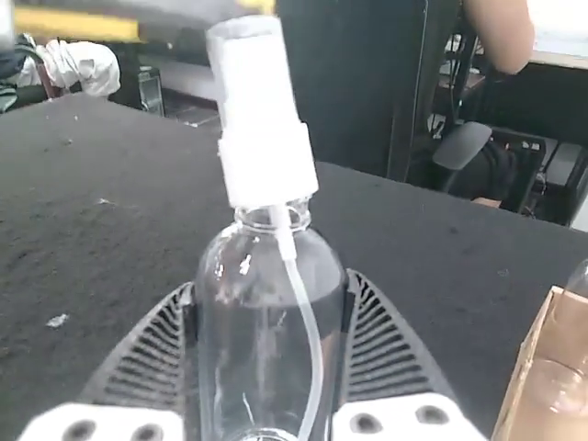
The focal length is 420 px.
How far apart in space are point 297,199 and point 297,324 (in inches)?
1.33

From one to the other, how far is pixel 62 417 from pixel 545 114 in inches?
62.58

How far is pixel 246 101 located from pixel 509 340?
246mm

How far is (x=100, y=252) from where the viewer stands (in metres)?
0.335

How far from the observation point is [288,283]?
0.111 m

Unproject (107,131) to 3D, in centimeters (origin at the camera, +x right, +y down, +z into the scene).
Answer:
(-22.7, -10.5, 52.5)

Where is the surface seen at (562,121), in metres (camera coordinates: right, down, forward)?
(0.890, -0.305, 1.357)

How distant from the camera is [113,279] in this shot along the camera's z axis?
30.9 cm

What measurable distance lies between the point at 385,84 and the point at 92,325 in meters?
0.592

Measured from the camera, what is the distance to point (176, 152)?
481 mm

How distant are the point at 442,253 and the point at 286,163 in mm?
258

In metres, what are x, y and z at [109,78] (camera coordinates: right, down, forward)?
(-0.749, -0.575, 1.758)

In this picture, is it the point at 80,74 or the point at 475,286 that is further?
the point at 80,74

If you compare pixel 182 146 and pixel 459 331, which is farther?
pixel 182 146

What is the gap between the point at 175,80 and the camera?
2386 millimetres

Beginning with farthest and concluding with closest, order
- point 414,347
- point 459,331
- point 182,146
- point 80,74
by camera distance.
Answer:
point 80,74 > point 182,146 > point 459,331 > point 414,347

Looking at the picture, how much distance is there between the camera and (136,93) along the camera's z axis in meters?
1.993

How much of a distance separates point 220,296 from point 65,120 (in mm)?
537

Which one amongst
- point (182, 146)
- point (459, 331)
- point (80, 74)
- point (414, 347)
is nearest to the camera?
point (414, 347)

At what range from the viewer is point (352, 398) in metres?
0.086

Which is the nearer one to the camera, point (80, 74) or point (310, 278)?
point (310, 278)

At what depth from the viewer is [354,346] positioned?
0.325 ft

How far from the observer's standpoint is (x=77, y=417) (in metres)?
0.075
